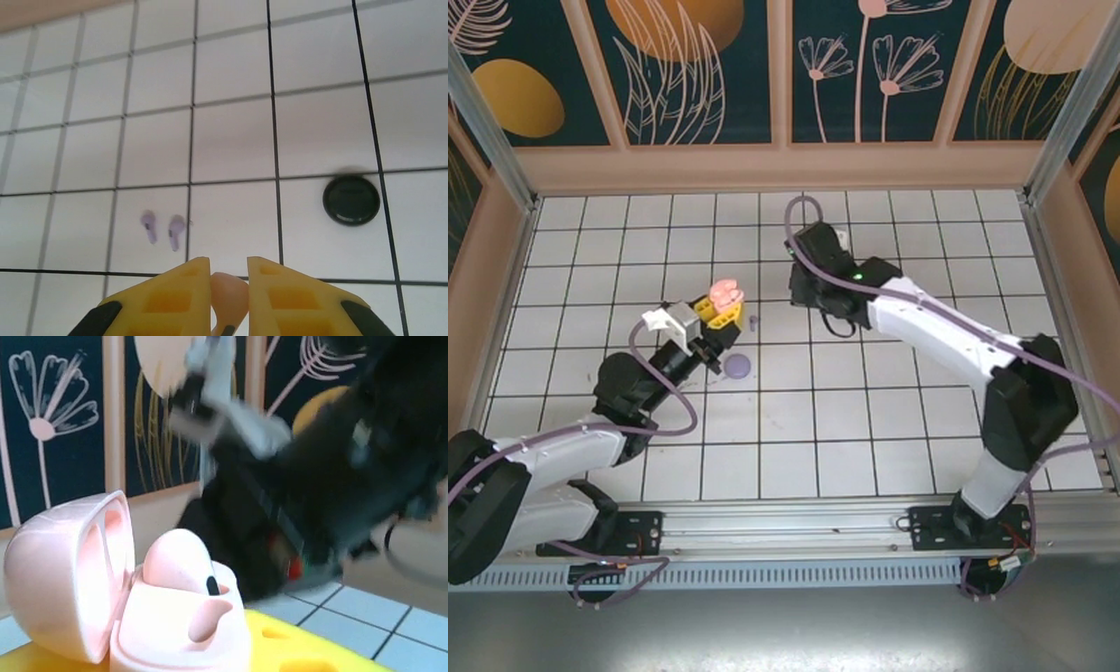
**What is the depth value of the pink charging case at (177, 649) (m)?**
0.061 m

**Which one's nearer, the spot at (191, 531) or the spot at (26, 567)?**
the spot at (26, 567)

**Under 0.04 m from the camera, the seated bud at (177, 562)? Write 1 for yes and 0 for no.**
0

